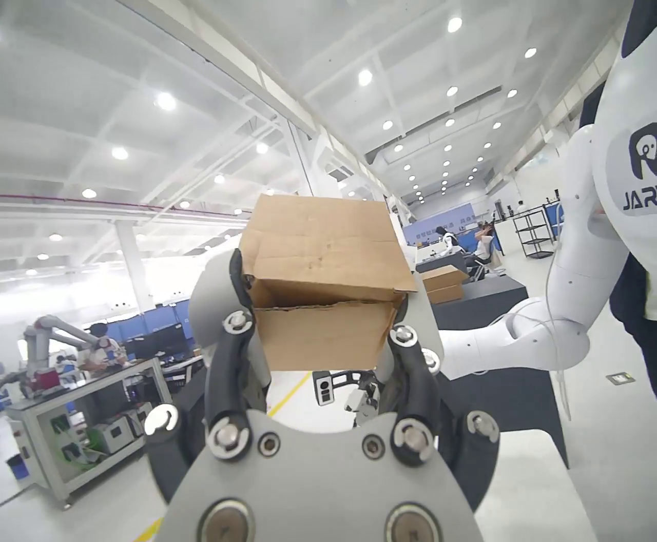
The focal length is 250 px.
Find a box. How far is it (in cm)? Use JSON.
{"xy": [327, 273], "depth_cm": 10.7}
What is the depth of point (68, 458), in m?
1.934
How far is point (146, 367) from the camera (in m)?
2.692
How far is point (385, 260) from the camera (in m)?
0.116
